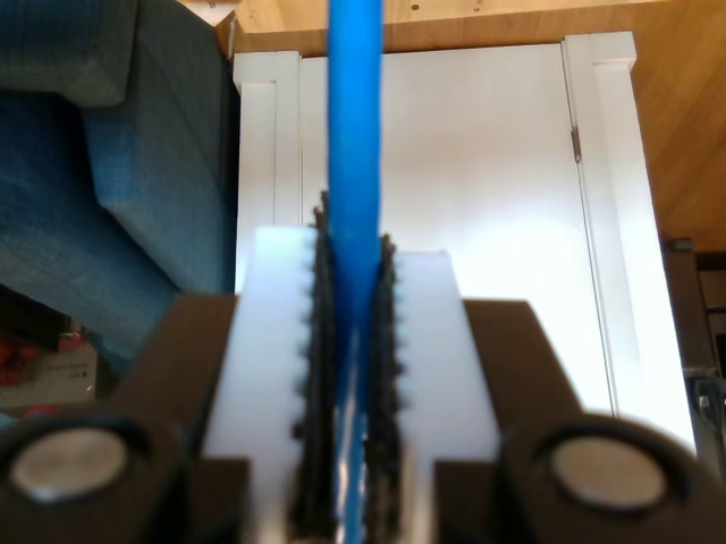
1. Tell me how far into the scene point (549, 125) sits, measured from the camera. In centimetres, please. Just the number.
192.6
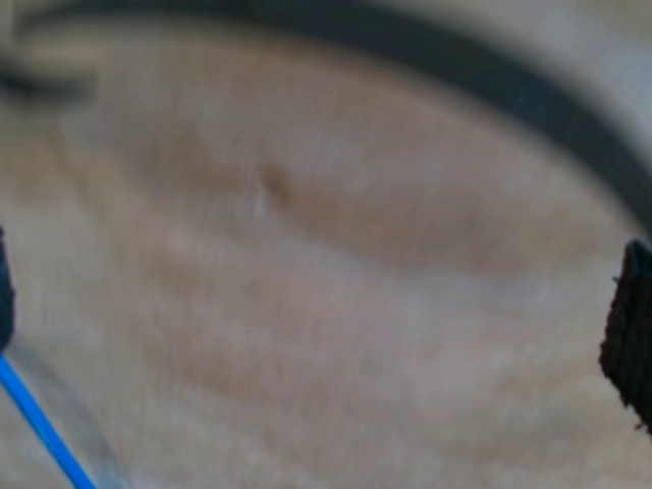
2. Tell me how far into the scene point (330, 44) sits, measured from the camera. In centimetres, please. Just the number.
18.7
